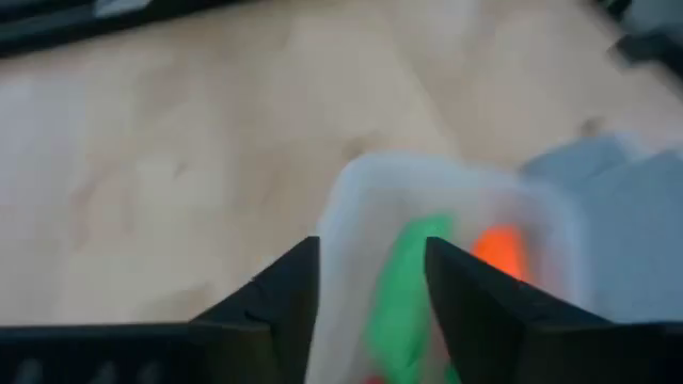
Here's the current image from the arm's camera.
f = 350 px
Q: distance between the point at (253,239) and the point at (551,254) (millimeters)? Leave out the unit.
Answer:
178
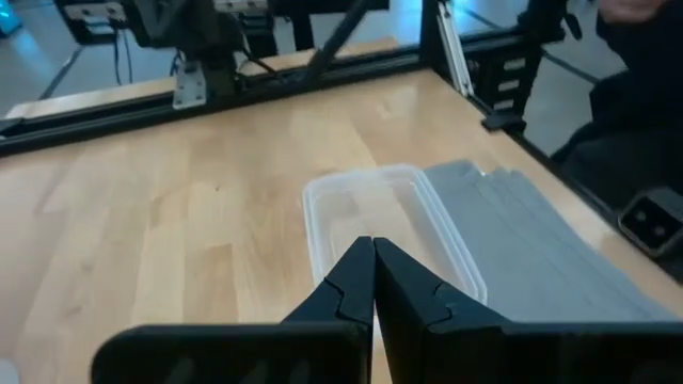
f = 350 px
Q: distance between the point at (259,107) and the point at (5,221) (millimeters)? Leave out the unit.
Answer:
353
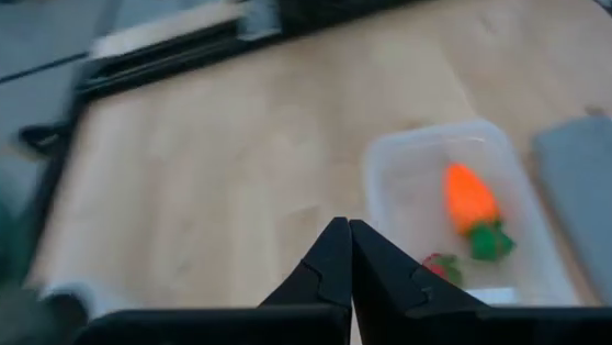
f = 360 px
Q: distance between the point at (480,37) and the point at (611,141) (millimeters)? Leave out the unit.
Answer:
195
